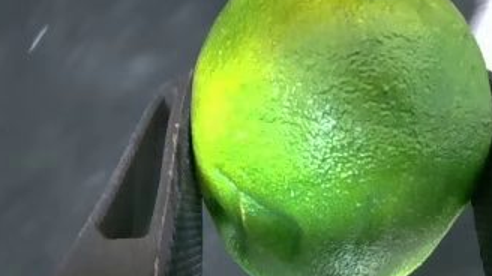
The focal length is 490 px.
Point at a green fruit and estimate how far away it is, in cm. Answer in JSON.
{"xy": [342, 110], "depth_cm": 7.2}
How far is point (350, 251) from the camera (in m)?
0.081
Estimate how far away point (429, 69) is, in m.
0.076
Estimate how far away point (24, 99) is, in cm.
16.1
